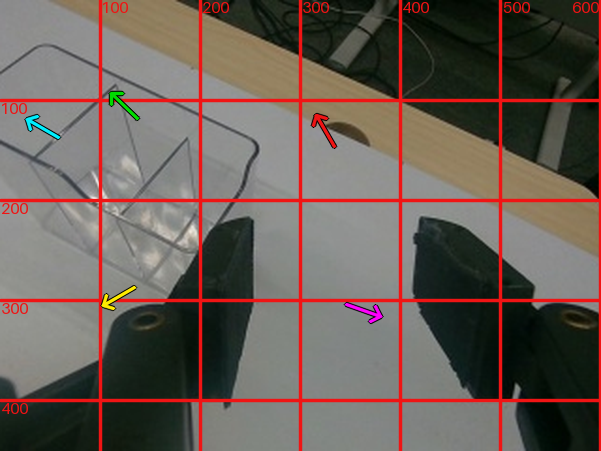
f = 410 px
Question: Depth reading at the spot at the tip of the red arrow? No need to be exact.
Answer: 39 cm

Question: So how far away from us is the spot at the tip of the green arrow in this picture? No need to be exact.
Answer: 22 cm

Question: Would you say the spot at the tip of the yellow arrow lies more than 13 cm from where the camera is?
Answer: yep

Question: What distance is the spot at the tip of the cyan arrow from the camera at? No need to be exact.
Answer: 23 cm

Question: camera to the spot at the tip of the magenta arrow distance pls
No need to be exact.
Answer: 27 cm

